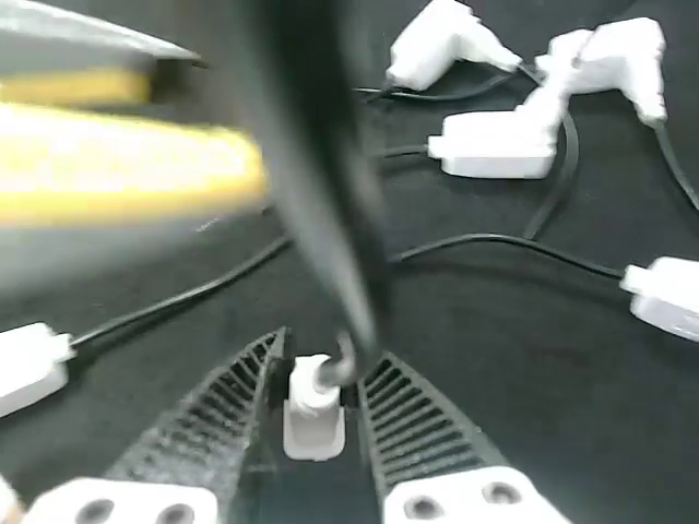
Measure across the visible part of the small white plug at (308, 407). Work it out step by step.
Physical size ≈ 1.5 cm
Edge pixels: (283, 407), (344, 407)
Size in the image = 344 − 283 = 61 px
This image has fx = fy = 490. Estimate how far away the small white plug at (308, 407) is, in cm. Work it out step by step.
Distance from the camera = focal length × physical size ÷ size in the image = 490 × 1.5 ÷ 61 = 12.0 cm
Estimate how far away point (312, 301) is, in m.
0.221
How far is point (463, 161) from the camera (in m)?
0.247
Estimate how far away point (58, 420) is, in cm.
20.7
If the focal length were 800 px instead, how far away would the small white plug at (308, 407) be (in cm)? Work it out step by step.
Distance from the camera = focal length × physical size ÷ size in the image = 800 × 1.5 ÷ 61 = 19.7 cm
